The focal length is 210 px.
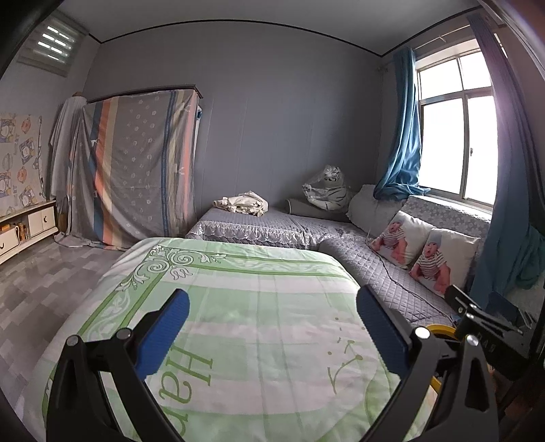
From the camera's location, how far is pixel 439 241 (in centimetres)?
94.5

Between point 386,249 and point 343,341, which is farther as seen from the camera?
point 386,249

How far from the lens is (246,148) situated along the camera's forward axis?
222.8 cm

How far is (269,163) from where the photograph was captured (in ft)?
7.566

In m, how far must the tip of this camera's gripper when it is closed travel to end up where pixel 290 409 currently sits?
0.227

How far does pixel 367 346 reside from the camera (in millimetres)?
337

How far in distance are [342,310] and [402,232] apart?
1.081m

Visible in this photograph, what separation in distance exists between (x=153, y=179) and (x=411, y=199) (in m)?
2.338

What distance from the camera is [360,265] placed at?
3.492 feet

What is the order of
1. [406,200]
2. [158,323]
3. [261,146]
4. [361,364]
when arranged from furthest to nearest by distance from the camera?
[261,146] > [406,200] > [361,364] > [158,323]

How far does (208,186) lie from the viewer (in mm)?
2282

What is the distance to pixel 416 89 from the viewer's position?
5.036 feet

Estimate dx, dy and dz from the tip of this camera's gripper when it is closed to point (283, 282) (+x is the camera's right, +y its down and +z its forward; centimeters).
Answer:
(3.0, 10.6, 43.5)

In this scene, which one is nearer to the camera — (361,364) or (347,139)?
(361,364)

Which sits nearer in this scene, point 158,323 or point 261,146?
point 158,323

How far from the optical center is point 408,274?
1.066 meters

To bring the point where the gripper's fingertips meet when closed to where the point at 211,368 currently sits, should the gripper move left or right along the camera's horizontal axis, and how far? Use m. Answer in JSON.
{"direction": "left", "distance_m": 0.097}

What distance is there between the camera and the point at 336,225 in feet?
6.624

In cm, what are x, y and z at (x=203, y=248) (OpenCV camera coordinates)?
(-23.6, 5.7, 68.3)

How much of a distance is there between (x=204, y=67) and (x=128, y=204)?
1.820 m

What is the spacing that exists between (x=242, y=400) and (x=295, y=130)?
8.119ft

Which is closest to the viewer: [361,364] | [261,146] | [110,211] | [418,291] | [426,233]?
[361,364]

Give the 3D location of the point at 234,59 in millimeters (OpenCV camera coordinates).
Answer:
(-463, -2081, 1870)

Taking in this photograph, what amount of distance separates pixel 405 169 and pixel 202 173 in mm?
2204

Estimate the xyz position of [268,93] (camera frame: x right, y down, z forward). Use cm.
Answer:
(-5.7, -160.7, 206.3)

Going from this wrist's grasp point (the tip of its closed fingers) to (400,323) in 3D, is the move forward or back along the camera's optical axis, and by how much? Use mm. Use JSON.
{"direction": "back", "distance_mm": 57}

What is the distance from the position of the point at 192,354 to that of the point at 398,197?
1.916 metres
